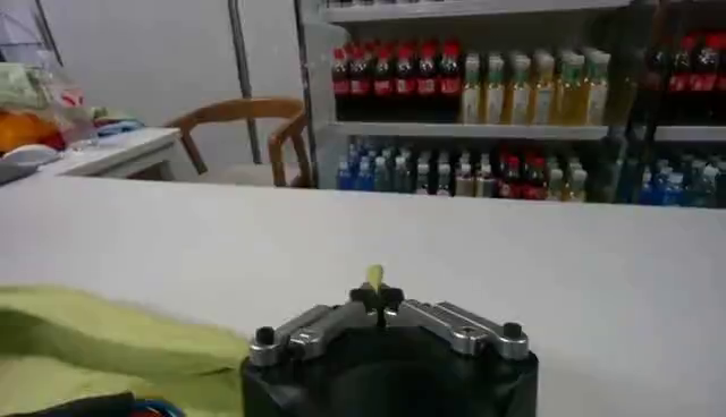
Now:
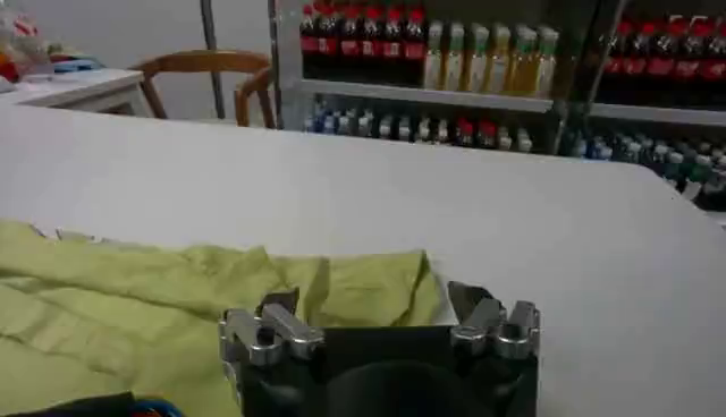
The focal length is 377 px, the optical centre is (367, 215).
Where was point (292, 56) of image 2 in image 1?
[324, 99]
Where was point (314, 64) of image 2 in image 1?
[347, 106]
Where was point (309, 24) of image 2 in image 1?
[340, 67]
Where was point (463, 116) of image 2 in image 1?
[507, 147]
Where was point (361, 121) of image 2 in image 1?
[397, 161]
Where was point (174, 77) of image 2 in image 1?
[211, 127]
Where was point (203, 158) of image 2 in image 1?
[234, 228]
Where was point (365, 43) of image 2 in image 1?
[399, 82]
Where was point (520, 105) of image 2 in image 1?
[570, 134]
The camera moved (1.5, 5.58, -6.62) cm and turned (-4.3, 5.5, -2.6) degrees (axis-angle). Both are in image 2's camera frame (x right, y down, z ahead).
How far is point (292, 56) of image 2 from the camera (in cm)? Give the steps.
Match in image 1: (324, 99)
Lens distortion: small
With the camera's turn undone = (324, 99) rotated by (4.3, -5.5, 2.6) degrees = (291, 62)
Disparity in y = 62 - 56 = 6 px, too small to triangulate
Estimated depth ~ 130.5 cm
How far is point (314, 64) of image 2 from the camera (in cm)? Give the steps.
Match in image 1: (347, 106)
Lens distortion: small
With the camera's turn undone = (347, 106) rotated by (4.3, -5.5, 2.6) degrees = (315, 72)
Disparity in y = 72 - 64 = 8 px, too small to triangulate
Estimated depth ~ 134.4 cm
